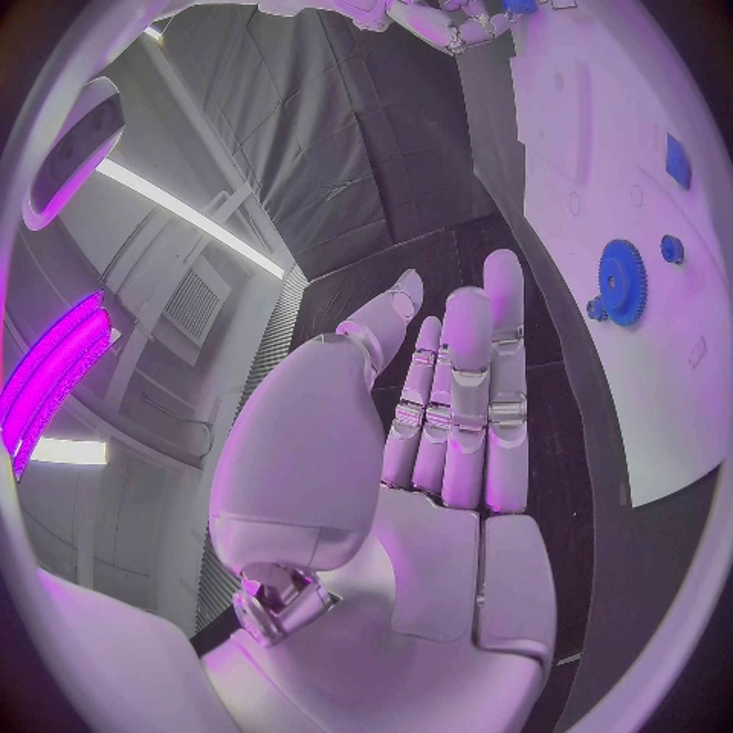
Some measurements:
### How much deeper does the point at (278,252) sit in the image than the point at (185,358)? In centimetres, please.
Around 95.9cm

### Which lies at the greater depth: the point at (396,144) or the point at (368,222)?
The point at (368,222)

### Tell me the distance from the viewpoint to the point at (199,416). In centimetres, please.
Around 122.4cm

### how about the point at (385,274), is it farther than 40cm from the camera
Yep

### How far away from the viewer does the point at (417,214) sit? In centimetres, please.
Around 107.8cm

